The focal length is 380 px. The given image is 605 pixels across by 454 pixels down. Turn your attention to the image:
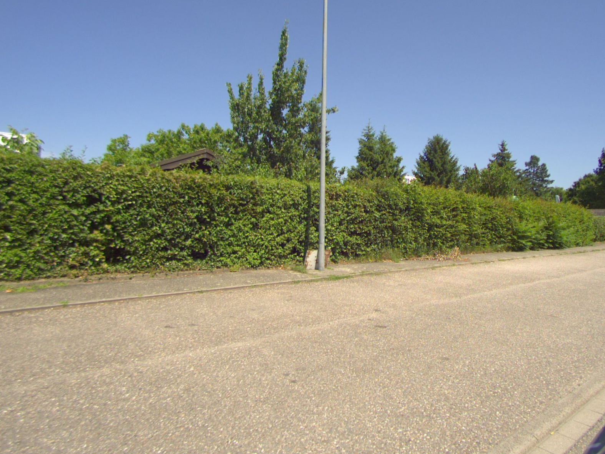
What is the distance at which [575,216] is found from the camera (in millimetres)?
21941

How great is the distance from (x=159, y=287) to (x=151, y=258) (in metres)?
1.30

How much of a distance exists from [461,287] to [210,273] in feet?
17.8

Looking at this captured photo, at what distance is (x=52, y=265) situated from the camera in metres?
7.07

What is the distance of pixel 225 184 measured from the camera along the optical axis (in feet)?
29.2

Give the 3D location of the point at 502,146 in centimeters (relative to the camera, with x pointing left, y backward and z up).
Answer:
(-2748, -5121, 1060)

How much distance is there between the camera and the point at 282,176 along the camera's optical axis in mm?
10760

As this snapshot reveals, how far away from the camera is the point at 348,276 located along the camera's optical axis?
28.8 ft

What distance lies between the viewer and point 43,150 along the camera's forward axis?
859 centimetres

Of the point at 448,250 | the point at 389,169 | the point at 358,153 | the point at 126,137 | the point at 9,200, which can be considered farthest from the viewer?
the point at 358,153

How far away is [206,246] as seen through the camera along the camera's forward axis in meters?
8.66

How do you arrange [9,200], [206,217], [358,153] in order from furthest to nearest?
1. [358,153]
2. [206,217]
3. [9,200]

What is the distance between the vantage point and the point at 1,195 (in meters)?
6.50

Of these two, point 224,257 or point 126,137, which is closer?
point 224,257

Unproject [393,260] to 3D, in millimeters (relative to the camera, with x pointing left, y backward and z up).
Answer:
(-2818, -11684, -1006)

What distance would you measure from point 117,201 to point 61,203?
3.07 feet

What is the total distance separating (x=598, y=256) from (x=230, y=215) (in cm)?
1659

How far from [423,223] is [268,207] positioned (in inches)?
251

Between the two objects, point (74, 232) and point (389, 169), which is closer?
point (74, 232)

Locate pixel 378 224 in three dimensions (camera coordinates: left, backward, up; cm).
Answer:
(-233, -1162, 8)

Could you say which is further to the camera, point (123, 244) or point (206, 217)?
point (206, 217)

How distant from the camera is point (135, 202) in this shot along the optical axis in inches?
303

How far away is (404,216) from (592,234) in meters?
18.2
